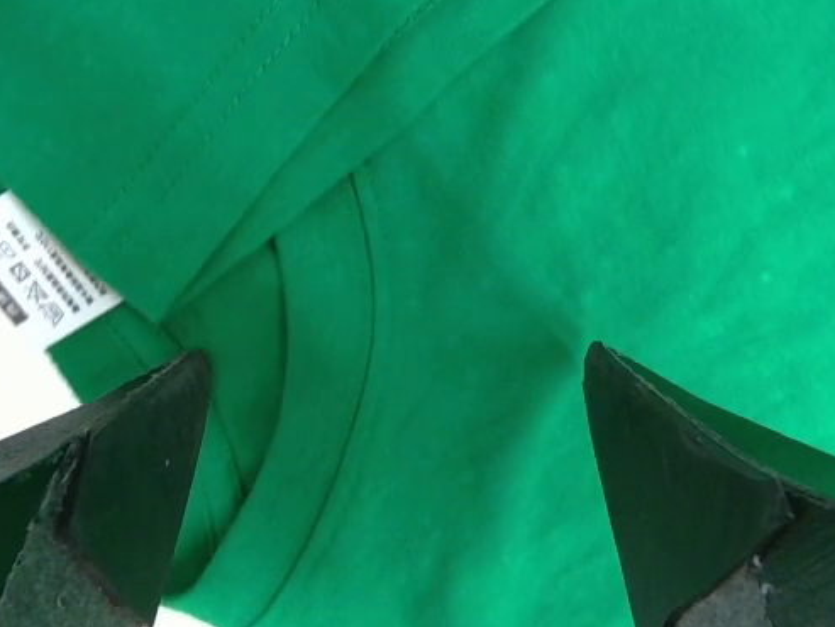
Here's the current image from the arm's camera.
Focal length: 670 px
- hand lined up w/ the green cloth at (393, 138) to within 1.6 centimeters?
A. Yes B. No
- B
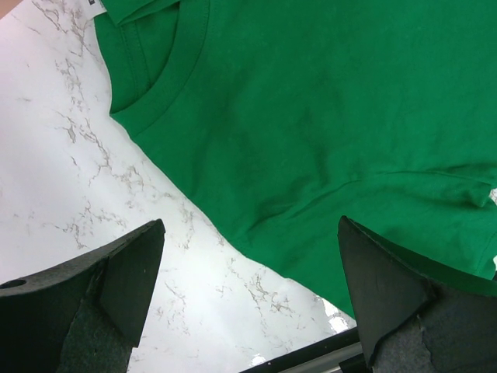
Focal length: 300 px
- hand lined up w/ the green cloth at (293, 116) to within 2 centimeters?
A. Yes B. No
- B
